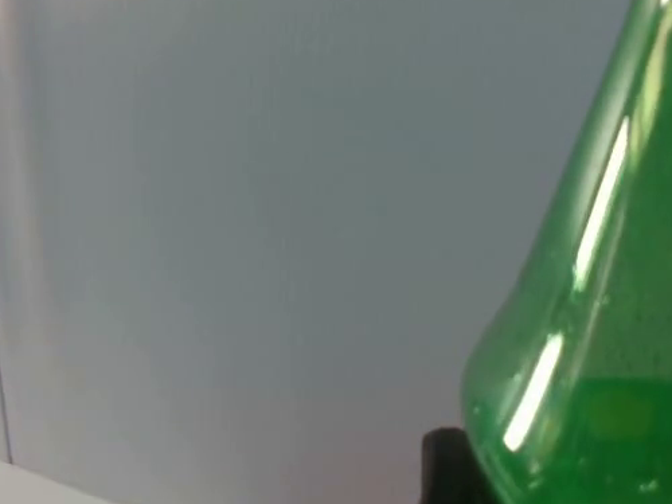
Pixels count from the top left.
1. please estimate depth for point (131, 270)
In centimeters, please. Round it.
36 centimeters
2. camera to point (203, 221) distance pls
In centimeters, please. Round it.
34 centimeters
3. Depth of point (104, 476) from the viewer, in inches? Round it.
16 inches
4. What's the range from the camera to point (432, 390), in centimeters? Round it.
29 centimeters
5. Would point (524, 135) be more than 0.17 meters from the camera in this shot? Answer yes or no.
Yes
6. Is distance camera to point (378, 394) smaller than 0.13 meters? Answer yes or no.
No
